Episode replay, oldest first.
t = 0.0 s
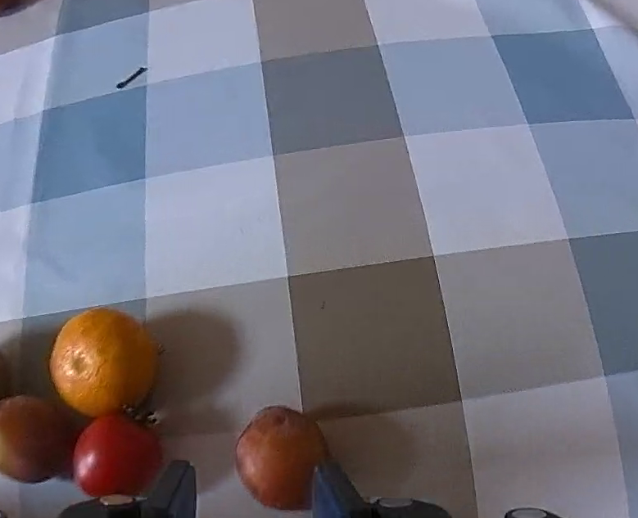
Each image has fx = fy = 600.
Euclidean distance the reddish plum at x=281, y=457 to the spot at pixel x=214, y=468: 0.046m.
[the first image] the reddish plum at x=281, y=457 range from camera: 0.203m.
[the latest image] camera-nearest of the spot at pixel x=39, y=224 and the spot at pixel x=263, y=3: The spot at pixel x=39, y=224.
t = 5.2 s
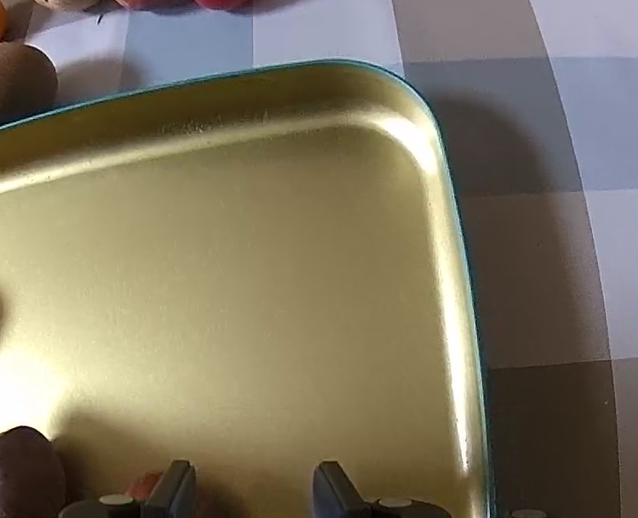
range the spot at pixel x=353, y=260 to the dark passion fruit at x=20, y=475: 0.143m.
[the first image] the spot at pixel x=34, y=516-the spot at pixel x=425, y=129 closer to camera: The spot at pixel x=34, y=516.
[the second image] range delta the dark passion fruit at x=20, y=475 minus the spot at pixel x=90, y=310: -0.048m.
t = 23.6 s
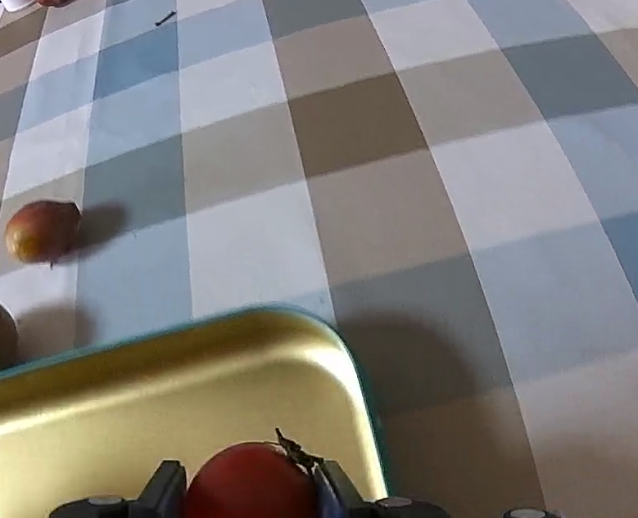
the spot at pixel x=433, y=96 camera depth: 0.326m.
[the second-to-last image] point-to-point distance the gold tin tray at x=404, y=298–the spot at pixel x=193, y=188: 0.095m.
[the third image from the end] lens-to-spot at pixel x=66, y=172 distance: 0.304m.
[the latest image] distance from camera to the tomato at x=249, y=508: 0.120m.
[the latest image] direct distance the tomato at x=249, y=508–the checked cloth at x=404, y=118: 0.246m.
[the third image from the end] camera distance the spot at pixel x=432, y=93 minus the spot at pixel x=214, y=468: 0.072m.
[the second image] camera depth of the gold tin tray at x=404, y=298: 0.217m.
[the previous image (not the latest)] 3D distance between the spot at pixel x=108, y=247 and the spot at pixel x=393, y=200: 0.116m.
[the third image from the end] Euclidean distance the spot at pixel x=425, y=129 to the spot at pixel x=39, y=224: 0.201m.
